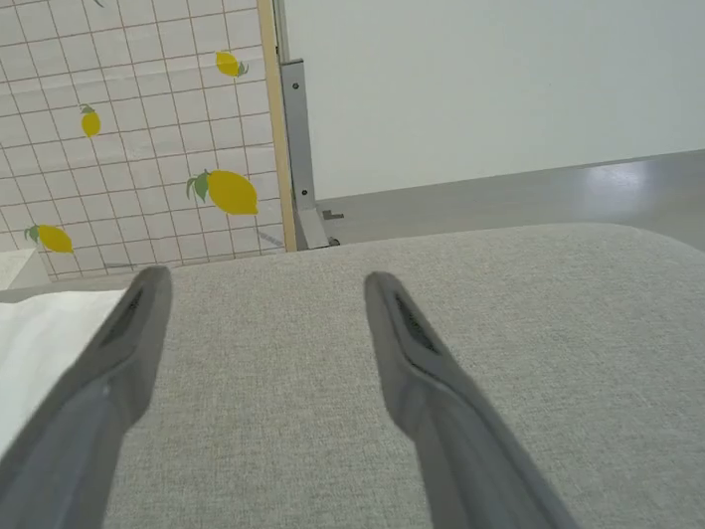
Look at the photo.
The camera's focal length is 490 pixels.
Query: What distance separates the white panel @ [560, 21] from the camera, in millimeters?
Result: 961
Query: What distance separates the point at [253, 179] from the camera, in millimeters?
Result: 817
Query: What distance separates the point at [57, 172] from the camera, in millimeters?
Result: 743
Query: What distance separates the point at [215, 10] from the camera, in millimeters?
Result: 665
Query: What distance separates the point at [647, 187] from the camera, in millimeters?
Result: 1219
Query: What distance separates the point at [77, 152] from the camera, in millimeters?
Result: 733
